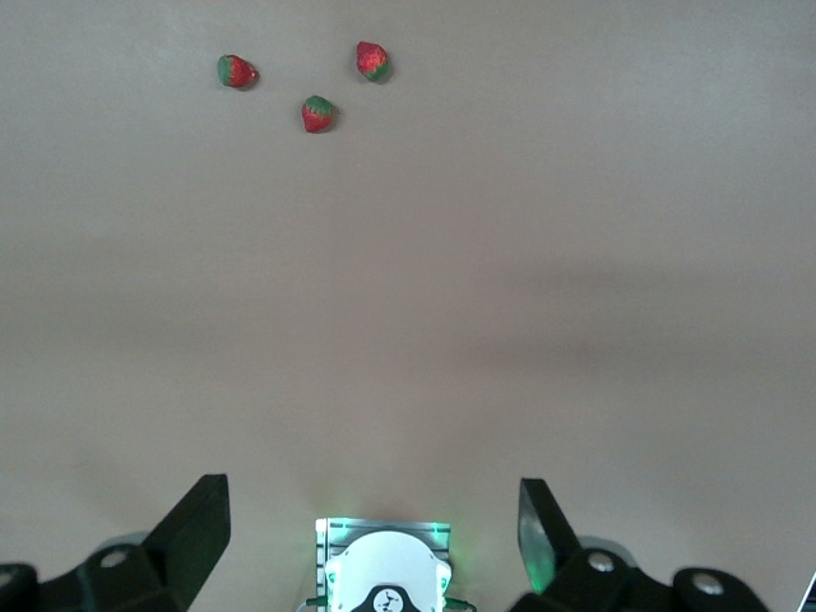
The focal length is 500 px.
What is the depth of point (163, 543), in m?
0.113
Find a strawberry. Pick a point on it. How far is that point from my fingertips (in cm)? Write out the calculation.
Where the fingertips would meet: at (378, 487), depth: about 16.4 cm
Strawberry: at (319, 111), depth: about 51.3 cm
Forward = object depth - fingertip depth = 51.3 - 16.4 = 34.9 cm
Right of the fingertips: about -8.5 cm
Down from the fingertips: about -26.5 cm
Total distance = sqrt(forward^2 + right^2 + down^2) = sqrt(34.9^2 + (-8.5)^2 + (-26.5)^2) = 44.6 cm
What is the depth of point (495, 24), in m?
0.505
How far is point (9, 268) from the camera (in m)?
0.586
